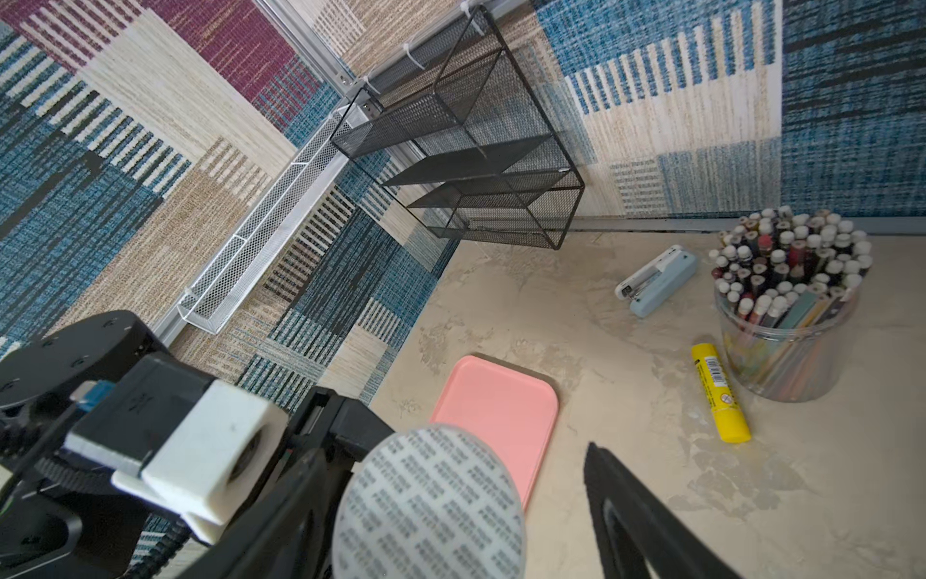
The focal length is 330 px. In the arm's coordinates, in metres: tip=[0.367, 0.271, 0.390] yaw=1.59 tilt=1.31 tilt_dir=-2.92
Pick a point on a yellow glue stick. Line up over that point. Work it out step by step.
Yellow glue stick: pixel (725, 408)
Where the gripper would land: below the picture
Error right in the picture ~ 0.094 m
Error up in the picture ~ 0.126 m
Picture right, in the arm's axes = (cos(yaw), sin(yaw)) = (cos(1.59), sin(1.59)) = (-0.019, 1.000)
Picture up, in the arm's axes = (-sin(yaw), cos(yaw)) = (-1.000, -0.019)
Move = error right * picture right + error up * picture up = 0.094 * (-0.019, 1.000) + 0.126 * (-1.000, -0.019) = (-0.128, 0.092) m
New position = tip + move = (0.367, 0.271) + (-0.128, 0.092) = (0.239, 0.363) m
Length of the move = sqrt((-0.128)**2 + 0.092**2) = 0.158 m
Lined up before moving (within 0.02 m)? 0.158 >= 0.02, so no
